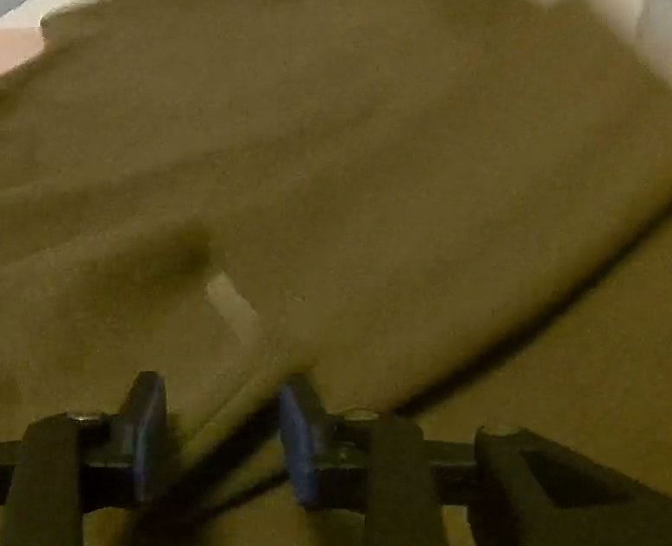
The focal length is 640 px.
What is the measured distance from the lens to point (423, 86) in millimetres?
271

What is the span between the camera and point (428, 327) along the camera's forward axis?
18.9 cm

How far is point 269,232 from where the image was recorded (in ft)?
0.682

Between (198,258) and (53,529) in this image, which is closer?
(53,529)

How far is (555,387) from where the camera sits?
7.26 inches

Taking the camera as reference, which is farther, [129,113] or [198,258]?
[129,113]

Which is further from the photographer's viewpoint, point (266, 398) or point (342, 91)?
point (342, 91)

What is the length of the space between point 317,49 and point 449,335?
0.170m

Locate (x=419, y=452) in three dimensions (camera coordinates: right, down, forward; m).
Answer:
(0.013, 0.027, 0.092)

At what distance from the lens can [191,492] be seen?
156mm

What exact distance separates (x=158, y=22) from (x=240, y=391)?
222 millimetres

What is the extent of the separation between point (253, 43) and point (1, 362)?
0.645 ft

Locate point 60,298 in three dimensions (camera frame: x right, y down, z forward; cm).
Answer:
(-8.5, 0.9, 18.6)

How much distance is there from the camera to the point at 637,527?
2.60 inches

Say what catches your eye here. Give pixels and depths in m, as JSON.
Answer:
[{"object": "garment", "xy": [279, 163], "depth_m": 0.241}]

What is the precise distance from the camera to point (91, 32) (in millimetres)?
298

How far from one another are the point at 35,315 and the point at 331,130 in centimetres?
13.7

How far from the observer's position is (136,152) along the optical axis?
0.247m
